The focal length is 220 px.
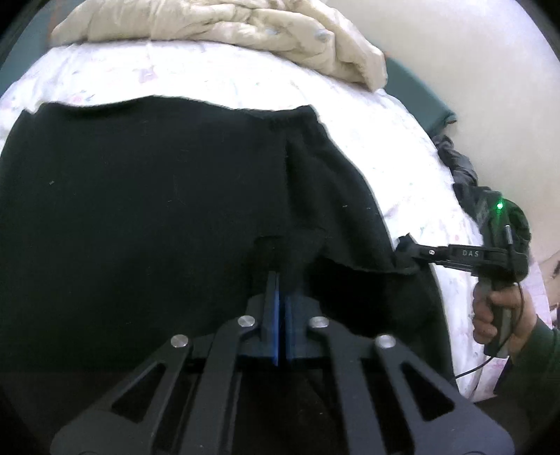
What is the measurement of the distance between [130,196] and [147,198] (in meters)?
0.015

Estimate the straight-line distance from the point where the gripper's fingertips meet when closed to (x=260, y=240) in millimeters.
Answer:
48

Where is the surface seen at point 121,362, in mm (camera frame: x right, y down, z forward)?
(-99, 85, 86)

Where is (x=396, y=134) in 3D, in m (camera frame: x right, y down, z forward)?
(0.359, -0.284, 0.556)

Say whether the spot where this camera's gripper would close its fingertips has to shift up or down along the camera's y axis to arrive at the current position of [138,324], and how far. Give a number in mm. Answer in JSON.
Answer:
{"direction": "down", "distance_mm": 27}

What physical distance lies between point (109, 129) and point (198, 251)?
147 millimetres

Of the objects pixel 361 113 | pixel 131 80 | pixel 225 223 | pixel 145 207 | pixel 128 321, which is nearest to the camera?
pixel 128 321

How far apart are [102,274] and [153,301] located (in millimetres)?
41

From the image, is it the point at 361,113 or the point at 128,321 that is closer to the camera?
the point at 128,321

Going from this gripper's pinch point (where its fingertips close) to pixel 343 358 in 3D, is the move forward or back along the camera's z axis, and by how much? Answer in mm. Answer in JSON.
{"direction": "back", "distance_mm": 74}

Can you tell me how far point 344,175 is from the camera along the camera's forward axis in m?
0.254

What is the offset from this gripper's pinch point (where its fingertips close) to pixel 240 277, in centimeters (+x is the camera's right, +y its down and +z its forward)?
(-2.8, 0.1, 1.9)

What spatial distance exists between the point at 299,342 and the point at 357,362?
0.077 feet

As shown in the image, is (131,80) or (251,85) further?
(251,85)

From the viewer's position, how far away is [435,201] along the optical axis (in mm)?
450

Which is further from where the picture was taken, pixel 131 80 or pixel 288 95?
pixel 288 95

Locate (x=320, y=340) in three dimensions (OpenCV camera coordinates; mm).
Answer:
(15, 42, 71)

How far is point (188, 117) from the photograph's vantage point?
181 mm

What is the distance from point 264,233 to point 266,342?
0.369 feet

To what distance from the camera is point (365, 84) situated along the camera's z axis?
2.217ft

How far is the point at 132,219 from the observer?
12.8cm

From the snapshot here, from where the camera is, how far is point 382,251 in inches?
8.45

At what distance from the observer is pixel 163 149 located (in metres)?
0.159

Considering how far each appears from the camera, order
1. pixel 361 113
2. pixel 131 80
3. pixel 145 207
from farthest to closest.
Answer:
pixel 361 113 > pixel 131 80 > pixel 145 207

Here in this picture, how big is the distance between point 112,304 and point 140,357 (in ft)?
0.125

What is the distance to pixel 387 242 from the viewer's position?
9.07 inches

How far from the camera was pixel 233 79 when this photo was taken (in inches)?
12.41
